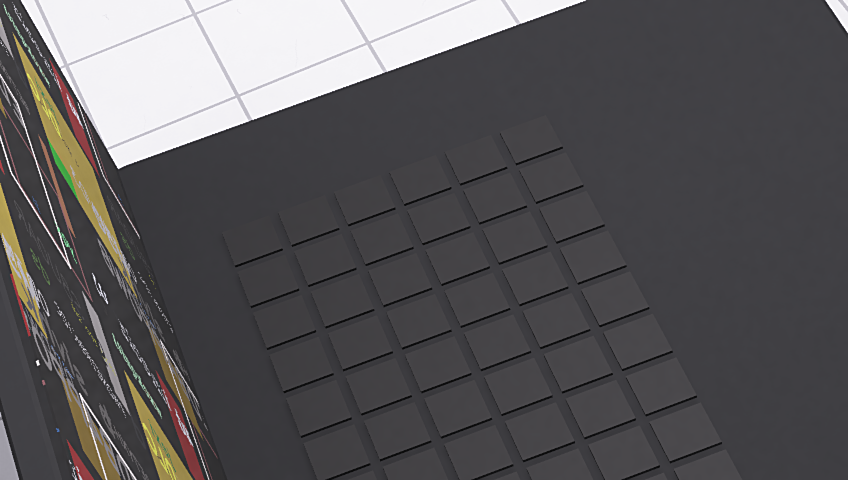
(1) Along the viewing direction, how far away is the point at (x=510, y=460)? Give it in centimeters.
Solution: 77.2 centimeters
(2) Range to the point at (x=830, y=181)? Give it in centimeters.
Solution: 82.5 centimeters
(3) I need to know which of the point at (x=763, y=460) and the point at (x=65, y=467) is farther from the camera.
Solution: the point at (x=763, y=460)
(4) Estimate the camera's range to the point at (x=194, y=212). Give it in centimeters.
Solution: 86.5 centimeters
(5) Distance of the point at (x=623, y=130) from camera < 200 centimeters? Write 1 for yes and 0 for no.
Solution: 1
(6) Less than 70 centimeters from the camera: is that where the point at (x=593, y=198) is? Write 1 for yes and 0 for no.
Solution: 0
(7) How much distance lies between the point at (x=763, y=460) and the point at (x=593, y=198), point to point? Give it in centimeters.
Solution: 11.9 centimeters
